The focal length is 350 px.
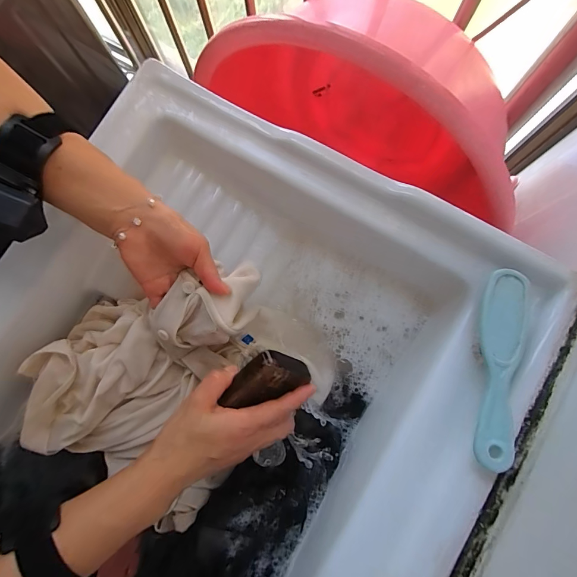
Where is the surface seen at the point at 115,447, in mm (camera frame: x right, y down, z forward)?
(-185, 170, 370)

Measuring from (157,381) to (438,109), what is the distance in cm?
40.6

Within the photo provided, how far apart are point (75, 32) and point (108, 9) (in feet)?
0.903

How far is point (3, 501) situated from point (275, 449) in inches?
12.44

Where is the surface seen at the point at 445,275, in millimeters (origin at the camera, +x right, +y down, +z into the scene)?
(158, -13, 349)

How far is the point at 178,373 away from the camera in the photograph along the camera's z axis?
395 mm

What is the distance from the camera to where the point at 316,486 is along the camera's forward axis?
38.9 cm

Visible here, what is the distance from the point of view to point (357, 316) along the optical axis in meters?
0.412

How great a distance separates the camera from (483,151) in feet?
1.182

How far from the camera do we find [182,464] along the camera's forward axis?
0.280 meters

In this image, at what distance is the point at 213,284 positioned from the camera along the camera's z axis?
13.24 inches

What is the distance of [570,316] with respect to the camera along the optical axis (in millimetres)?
304

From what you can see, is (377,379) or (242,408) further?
(377,379)

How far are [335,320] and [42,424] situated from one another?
322mm

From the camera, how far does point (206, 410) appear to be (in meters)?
0.299

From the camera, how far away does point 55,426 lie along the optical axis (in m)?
0.339

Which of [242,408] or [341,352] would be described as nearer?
[242,408]

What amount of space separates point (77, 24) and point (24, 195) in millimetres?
1120

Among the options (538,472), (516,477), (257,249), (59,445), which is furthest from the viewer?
(538,472)

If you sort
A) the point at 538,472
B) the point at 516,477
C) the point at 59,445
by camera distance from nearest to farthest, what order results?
the point at 516,477, the point at 59,445, the point at 538,472

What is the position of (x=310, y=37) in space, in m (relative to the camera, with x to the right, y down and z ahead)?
(0.022, -0.259, 0.358)

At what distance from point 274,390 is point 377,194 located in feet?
0.704

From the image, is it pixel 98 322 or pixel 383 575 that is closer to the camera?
pixel 383 575
